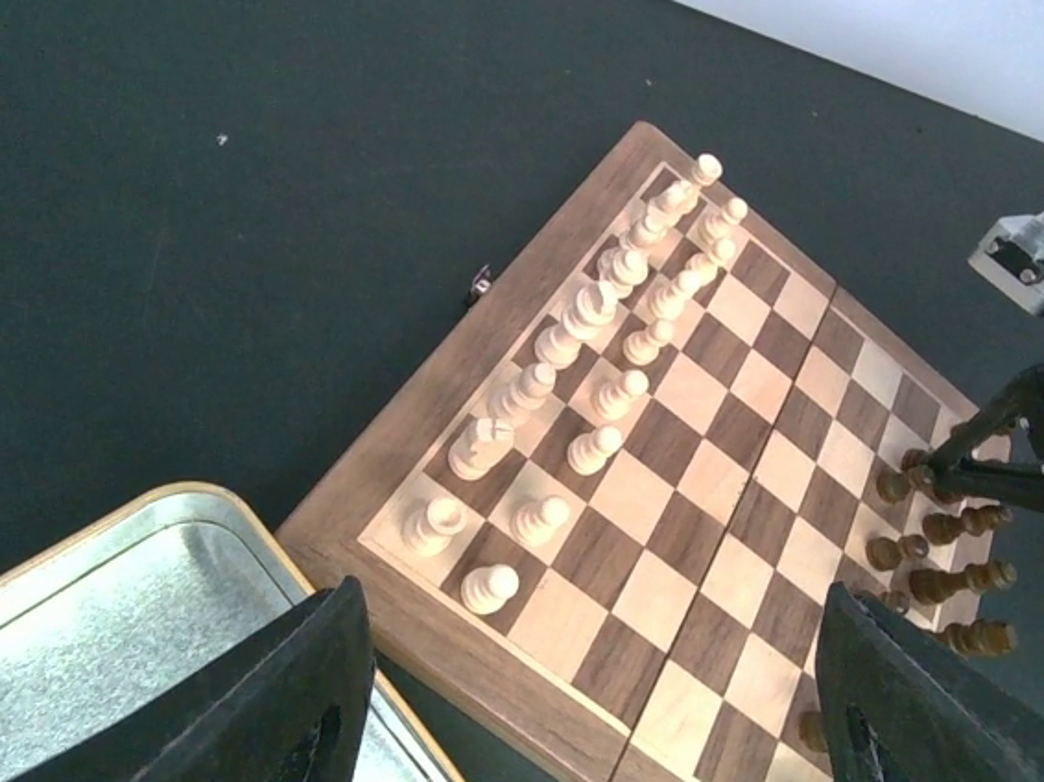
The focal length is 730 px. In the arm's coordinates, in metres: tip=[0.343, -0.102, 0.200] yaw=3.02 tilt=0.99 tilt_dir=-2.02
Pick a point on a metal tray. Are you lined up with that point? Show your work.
Metal tray: at (130, 605)
Spot straight below the gripper: (390, 692)
Offset right in the image ≈ -0.077 m
Offset up in the image ≈ 0.026 m
Image right, in the arm's axes = (cos(yaw), sin(yaw)) = (cos(3.02), sin(3.02)) = (-0.993, 0.121)
Image up, in the arm's axes = (-sin(yaw), cos(yaw)) = (-0.121, -0.993)
Move = offset right × image right + offset up × image up = -0.077 × (-0.993, 0.121) + 0.026 × (-0.121, -0.993) = (0.073, -0.035) m
Goal = tip + move = (0.343, -0.102) + (0.073, -0.035) = (0.416, -0.137) m
Distance to move = √(0.073² + (-0.035)²) = 0.081 m
Lined up (within 0.02 m)? 0.081 ≥ 0.02, so no
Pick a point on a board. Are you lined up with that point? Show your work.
Board: at (650, 653)
Spot straight below the gripper: (390, 692)
Offset right in the image ≈ 0.102 m
Offset up in the image ≈ 0.020 m
Image right, in the arm's axes = (cos(yaw), sin(yaw)) = (cos(3.02), sin(3.02)) = (-0.993, 0.121)
Image up, in the arm's axes = (-sin(yaw), cos(yaw)) = (-0.121, -0.993)
Move = offset right × image right + offset up × image up = 0.102 × (-0.993, 0.121) + 0.020 × (-0.121, -0.993) = (-0.104, -0.008) m
Goal = tip + move = (0.343, -0.102) + (-0.104, -0.008) = (0.239, -0.110) m
Distance to move = √((-0.104)² + (-0.008)²) = 0.104 m
Lined up (within 0.02 m)? 0.104 ≥ 0.02, so no
